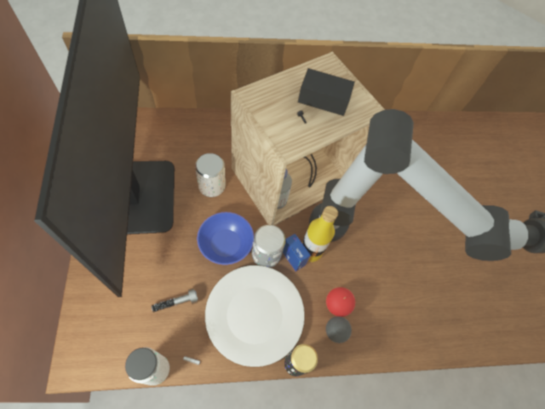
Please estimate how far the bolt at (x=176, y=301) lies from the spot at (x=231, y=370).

19.9 centimetres

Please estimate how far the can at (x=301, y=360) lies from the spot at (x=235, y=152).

53.0 centimetres

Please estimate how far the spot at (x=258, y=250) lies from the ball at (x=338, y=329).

25.4 centimetres

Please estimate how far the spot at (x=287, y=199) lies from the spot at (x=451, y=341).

53.5 centimetres

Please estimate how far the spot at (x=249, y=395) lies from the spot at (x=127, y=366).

79.4 centimetres

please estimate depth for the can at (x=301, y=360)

76.5 centimetres

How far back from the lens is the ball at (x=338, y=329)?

87.3 centimetres

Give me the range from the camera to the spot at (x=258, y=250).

89.6 centimetres

